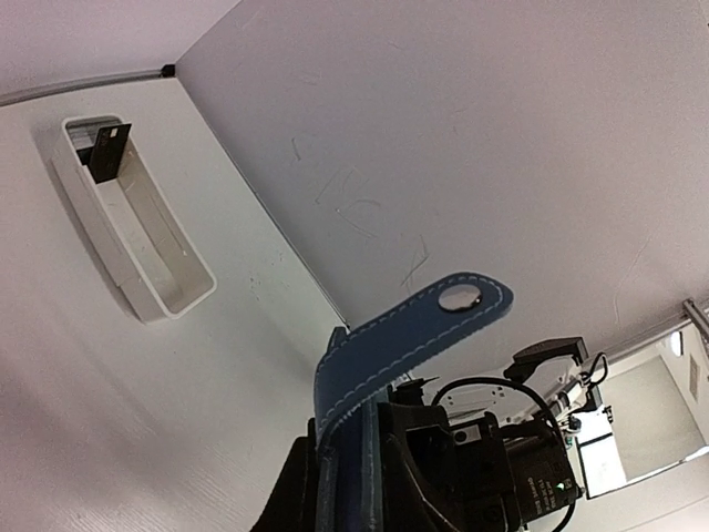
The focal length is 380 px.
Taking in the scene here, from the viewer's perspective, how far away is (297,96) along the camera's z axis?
2.126 feet

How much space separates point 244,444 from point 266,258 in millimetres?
331

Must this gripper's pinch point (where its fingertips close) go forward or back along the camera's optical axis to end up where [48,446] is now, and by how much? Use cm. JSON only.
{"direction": "forward", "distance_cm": 15.4}

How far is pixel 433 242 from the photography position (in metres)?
0.717

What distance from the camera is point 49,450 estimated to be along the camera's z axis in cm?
24.6

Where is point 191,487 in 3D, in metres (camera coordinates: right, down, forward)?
(-0.175, 0.260, 0.355)

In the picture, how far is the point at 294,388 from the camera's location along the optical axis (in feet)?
1.911

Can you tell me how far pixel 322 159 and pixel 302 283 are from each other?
0.792 ft

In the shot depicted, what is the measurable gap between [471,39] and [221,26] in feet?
1.521

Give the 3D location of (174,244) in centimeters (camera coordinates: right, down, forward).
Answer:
(-21.5, -2.0, 44.7)

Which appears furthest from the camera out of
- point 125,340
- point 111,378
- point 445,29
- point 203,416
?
point 445,29

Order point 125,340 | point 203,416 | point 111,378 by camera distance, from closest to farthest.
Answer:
point 111,378 → point 125,340 → point 203,416

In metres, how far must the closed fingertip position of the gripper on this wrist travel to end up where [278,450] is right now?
0.468

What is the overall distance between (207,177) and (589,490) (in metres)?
5.549

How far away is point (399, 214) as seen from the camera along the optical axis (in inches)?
27.93

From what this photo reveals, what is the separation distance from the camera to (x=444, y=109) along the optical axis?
1.976ft

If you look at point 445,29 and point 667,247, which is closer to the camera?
point 445,29

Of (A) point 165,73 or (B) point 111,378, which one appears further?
(A) point 165,73

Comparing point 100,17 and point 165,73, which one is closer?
point 100,17

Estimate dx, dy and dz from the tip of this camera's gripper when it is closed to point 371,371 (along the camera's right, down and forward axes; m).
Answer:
(0.007, -0.026, -0.005)

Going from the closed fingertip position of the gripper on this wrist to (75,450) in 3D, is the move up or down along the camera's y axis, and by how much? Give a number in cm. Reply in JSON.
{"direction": "down", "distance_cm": 13.1}

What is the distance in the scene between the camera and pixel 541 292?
70.6cm

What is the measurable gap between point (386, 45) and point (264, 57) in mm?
226

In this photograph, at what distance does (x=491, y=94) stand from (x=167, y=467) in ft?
2.347

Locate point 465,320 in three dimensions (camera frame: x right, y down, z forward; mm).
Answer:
(27, 14, 81)

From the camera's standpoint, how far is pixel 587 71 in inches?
19.70

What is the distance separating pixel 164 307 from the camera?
0.375 metres
